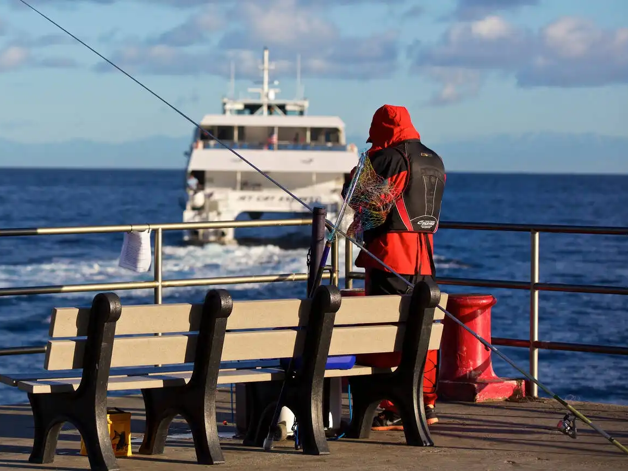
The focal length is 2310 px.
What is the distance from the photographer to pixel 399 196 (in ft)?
37.4

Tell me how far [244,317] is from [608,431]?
2873mm

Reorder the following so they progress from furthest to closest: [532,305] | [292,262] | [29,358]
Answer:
1. [292,262]
2. [29,358]
3. [532,305]

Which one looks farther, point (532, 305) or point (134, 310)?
point (532, 305)

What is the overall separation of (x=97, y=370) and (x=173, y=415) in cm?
112

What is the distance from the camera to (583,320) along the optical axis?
50.4 m

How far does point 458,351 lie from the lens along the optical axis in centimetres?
1424

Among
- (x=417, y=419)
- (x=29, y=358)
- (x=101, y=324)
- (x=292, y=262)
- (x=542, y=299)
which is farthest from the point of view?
(x=292, y=262)

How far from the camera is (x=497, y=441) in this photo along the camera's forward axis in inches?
465

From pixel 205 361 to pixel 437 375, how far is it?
104 inches

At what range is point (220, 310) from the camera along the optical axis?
1000cm

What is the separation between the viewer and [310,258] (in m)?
11.2

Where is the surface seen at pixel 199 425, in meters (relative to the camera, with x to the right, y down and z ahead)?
(-0.52, 0.87, 10.56)

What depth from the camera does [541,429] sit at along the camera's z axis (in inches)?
490

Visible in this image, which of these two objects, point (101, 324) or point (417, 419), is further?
point (417, 419)

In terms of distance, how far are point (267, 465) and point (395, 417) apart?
6.59ft

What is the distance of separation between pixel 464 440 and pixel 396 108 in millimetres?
1735

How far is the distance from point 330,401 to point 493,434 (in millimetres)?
917

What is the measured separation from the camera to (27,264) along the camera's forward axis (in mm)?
74255

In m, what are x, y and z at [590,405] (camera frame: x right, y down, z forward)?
(1.67, 1.03, 14.01)

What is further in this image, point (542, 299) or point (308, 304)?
point (542, 299)

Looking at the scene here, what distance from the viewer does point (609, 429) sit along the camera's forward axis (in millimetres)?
12460

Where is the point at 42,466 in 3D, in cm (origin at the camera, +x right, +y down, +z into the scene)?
(-123, 105, 1048)
